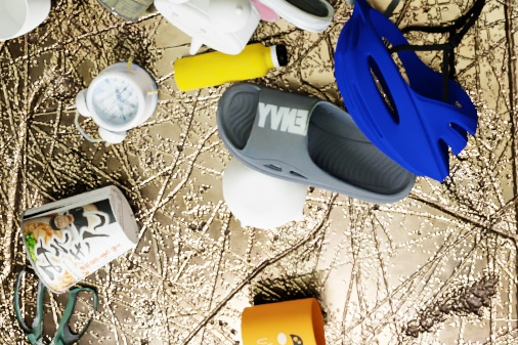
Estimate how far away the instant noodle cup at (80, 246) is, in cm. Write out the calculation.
Endpoints: (27, 257), (135, 217)
Physical size ≈ 15.4 cm
Size in the image = √((135 − 27)² + (257 − 217)²) = 115 px
Focal length ≈ 940 px
Distance = focal length × physical size / size in the image = 940 × 15.4 / 115 = 125.9 cm
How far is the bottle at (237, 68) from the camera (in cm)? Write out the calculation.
Endpoints: (173, 75), (287, 54)
Physical size ≈ 14.9 cm
Size in the image = √((287 − 173)² + (75 − 54)²) = 116 px
Distance = focal length × physical size / size in the image = 940 × 14.9 / 116 = 120.7 cm
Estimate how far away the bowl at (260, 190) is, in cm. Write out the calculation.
Endpoints: (222, 186), (303, 216)
Physical size ≈ 11.2 cm
Size in the image = √((303 − 222)² + (216 − 186)²) = 86 px
Distance = focal length × physical size / size in the image = 940 × 11.2 / 86 = 122.4 cm
